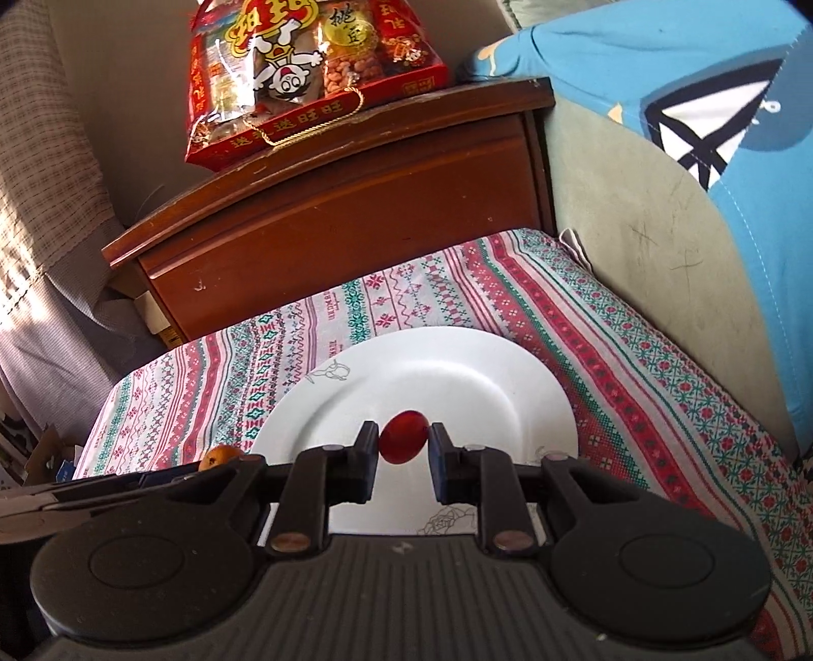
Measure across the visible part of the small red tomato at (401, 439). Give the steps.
True size ≈ 2.2 cm
Opposite edges: (388, 462), (418, 412)
Apparent size = sqrt((418 - 388)^2 + (462 - 412)^2) = 58 px
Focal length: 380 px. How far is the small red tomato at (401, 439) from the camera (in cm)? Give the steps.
Distance from the camera = focal length * true size / apparent size = 380 * 2.2 / 58 = 14.4 cm
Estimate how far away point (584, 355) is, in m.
0.23
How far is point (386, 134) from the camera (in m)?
0.29
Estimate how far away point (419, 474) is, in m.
0.20
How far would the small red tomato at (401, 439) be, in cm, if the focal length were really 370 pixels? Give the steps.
Distance from the camera = focal length * true size / apparent size = 370 * 2.2 / 58 = 14.0 cm
